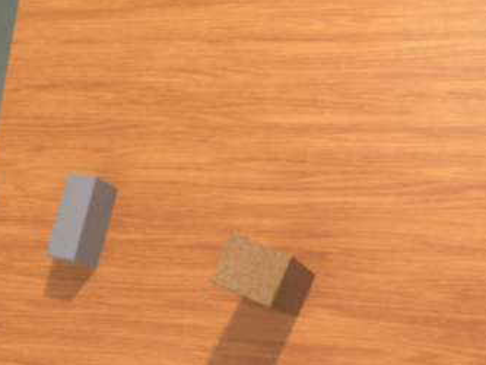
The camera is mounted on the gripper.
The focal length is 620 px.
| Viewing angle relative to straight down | 22° |
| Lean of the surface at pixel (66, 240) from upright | 90° |
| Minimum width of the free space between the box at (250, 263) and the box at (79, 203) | 140 millimetres |
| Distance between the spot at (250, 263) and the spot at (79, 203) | 187 millimetres |
